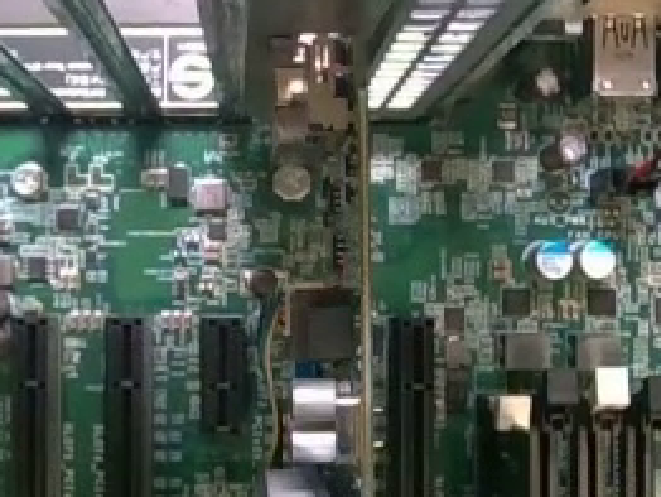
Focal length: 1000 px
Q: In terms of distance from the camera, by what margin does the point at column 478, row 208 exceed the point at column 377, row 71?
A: Around 52 mm deeper.
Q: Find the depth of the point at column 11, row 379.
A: Close to 212 mm.
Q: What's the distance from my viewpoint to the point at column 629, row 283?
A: 226 mm.
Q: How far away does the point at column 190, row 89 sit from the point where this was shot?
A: Around 214 mm.
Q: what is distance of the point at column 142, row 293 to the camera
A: Around 219 mm.
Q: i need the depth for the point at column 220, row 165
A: Its depth is about 221 mm.
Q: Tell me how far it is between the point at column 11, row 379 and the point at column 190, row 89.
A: The distance is about 75 mm.
